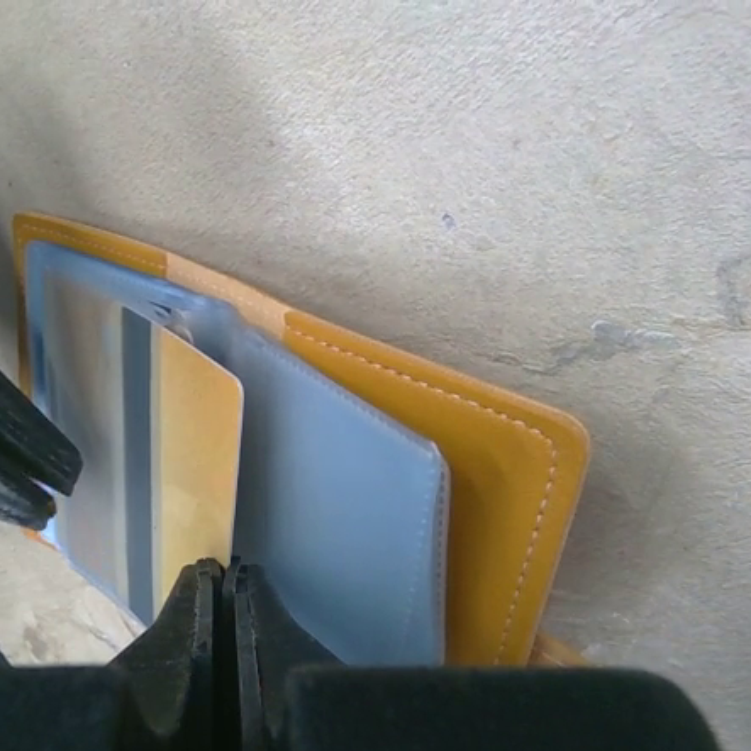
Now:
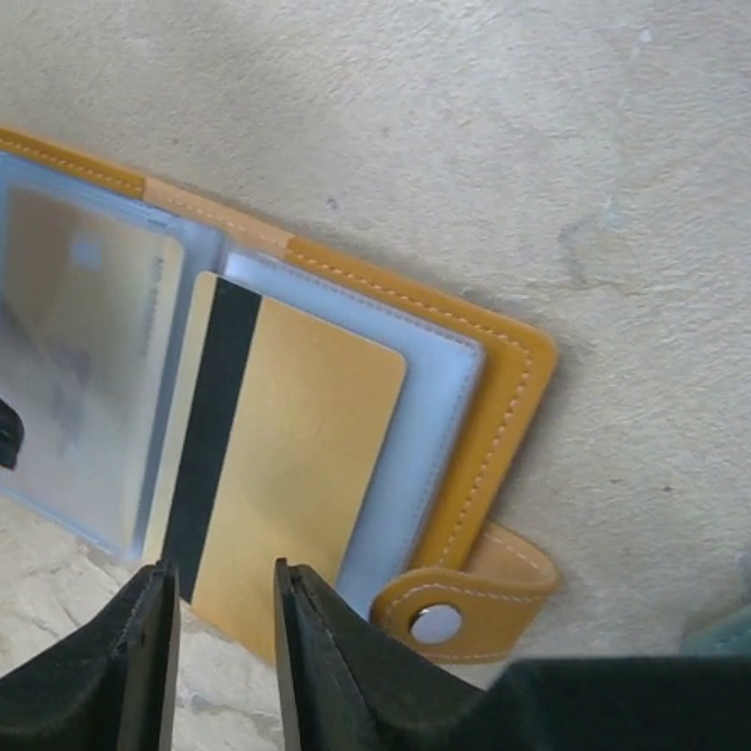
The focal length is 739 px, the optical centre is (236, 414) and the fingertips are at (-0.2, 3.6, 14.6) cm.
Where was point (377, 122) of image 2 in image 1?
[507, 133]
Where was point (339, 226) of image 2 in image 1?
[454, 245]
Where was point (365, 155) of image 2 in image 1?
[490, 168]
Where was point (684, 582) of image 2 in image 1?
out of view
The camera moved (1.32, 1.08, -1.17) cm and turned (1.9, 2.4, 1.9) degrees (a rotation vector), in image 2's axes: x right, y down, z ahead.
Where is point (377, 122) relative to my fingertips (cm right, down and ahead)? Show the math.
Same point in image 1: (507, 133)
Lens distortion: small
Without the rotation = (507, 133) rotated by (-1.9, -2.4, -1.9) degrees = (461, 156)
Parallax in x = 461 - 377 = 84 px
Pixels from centre = 461 - 236 = 225 px
Depth = (focal length * move right - pixels from centre * move ahead) / parallax = (739 * 1.32 - 225 * (-1.17)) / 84 = (975.48 - (-263.25)) / 84 = 1238.73 / 84 = 14.7 cm
Right of the camera = (x - centre x) * depth / focal length = (377 - 236) * 14.7 / 739 = 2.8 cm
Down from the camera = (y - centre y) * depth / focal length = (122 - 414) * 14.7 / 739 = -5.8 cm
From the fingertips = (right, down, depth) - fingertips = (2.8, -5.8, 14.7) - (-0.2, 3.6, 14.6) = (3.0, -9.4, 0.1) cm
Is that point where the fingertips would close? no
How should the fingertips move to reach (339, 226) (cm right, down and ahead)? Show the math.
Same point in image 1: (454, 245)
Lens distortion: small
Without the rotation = (454, 245) rotated by (-1.9, -2.4, -1.9) degrees = (414, 266)
Parallax in x = 414 - 339 = 75 px
Pixels from centre = 414 - 236 = 178 px
Depth = (focal length * move right - pixels from centre * move ahead) / parallax = (739 * 1.32 - 178 * (-1.17)) / 75 = (975.48 - (-208.26)) / 75 = 1183.74 / 75 = 15.8 cm
Right of the camera = (x - centre x) * depth / focal length = (339 - 236) * 15.8 / 739 = 2.2 cm
Down from the camera = (y - centre y) * depth / focal length = (226 - 414) * 15.8 / 739 = -4.0 cm
From the fingertips = (right, down, depth) - fingertips = (2.2, -4.0, 15.8) - (-0.2, 3.6, 14.6) = (2.4, -7.6, 1.2) cm
Is that point where the fingertips would close? no
